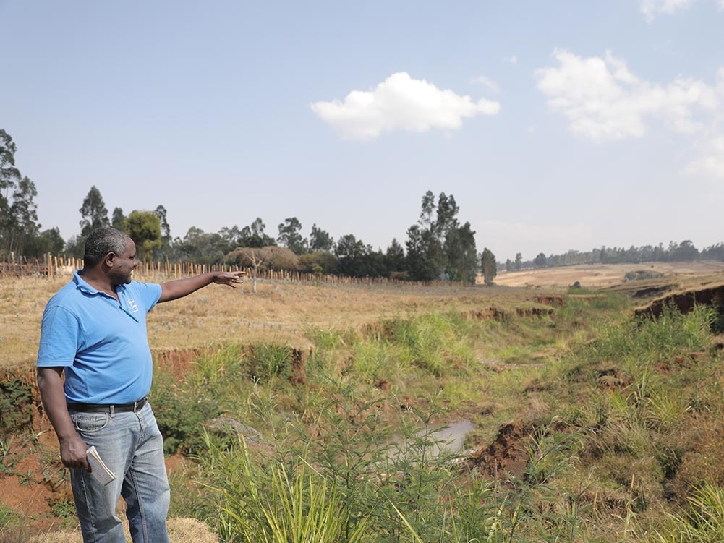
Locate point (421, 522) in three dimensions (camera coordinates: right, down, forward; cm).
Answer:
(29, 121, 235)

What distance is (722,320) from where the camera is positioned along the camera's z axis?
9.24 m

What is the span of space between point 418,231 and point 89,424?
169ft

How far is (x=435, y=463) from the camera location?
2.67m

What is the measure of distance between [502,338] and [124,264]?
1576 cm

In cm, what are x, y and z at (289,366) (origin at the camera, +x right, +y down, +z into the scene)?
(-128, 169, 861)

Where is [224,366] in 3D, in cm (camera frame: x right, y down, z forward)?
(-222, 154, 788)

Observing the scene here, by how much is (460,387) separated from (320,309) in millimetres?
6832

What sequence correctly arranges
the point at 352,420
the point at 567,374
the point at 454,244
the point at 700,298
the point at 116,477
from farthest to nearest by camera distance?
the point at 454,244, the point at 700,298, the point at 567,374, the point at 352,420, the point at 116,477

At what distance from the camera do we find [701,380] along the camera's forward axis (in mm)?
5945

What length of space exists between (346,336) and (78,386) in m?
9.03

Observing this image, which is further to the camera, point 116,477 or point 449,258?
point 449,258

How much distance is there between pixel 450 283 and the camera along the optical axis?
44.9m

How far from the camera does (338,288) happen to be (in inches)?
1073

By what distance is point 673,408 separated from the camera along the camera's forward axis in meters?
5.45

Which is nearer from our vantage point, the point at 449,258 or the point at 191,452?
the point at 191,452

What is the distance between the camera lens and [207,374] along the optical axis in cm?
752

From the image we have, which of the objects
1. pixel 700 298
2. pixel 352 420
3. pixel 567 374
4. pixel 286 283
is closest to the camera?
pixel 352 420

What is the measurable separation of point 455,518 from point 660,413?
4085mm

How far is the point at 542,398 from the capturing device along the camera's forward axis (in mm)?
7684

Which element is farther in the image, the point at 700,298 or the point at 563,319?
the point at 563,319

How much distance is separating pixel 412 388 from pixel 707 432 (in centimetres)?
624

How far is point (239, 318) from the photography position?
1209 centimetres
